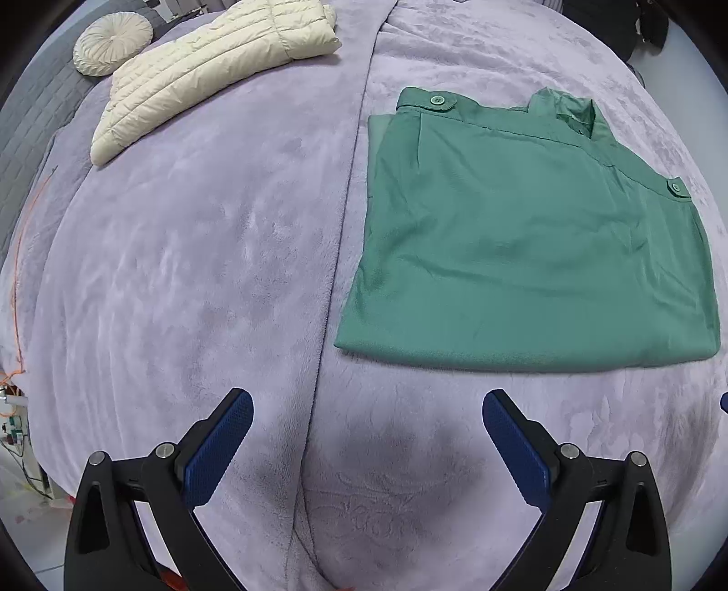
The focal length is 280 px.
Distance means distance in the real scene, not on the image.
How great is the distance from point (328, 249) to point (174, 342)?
14.1cm

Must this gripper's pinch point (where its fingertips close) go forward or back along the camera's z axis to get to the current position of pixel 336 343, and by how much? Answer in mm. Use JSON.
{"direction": "forward", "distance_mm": 53}

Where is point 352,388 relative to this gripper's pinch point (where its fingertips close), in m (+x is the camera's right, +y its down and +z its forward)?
(-0.010, 0.020, 0.054)

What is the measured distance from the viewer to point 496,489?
0.151m

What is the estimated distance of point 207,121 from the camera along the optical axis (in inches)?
8.77

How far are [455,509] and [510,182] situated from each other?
0.263 metres

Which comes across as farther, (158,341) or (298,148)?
(298,148)

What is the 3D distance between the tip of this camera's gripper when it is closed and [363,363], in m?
0.059

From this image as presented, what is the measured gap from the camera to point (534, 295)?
0.184m

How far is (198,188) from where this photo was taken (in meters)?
0.206

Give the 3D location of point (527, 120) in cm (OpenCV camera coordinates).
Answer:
(18.0, -21.3, 22.2)

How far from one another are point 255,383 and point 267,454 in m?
0.049

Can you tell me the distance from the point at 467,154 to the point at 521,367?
18.5 cm

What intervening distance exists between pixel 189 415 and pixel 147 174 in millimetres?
274

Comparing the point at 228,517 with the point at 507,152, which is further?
the point at 507,152

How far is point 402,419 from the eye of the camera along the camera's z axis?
0.576 feet

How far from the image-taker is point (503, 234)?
197 mm

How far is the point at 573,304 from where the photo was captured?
7.13 inches

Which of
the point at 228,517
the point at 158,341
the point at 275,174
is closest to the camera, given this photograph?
the point at 228,517

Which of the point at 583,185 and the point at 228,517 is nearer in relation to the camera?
the point at 228,517

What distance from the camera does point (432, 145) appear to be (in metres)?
0.213

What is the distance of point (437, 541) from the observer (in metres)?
0.146

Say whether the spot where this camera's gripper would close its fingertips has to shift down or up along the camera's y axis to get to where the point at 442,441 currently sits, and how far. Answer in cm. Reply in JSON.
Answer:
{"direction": "down", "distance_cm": 5.5}

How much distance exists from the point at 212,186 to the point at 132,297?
0.411ft

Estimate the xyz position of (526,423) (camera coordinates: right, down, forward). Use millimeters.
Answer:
(54, 39, 78)

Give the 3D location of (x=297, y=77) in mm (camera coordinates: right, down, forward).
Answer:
(-81, -268, 233)

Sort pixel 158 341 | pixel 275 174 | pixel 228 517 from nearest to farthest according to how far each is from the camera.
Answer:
pixel 228 517 → pixel 158 341 → pixel 275 174
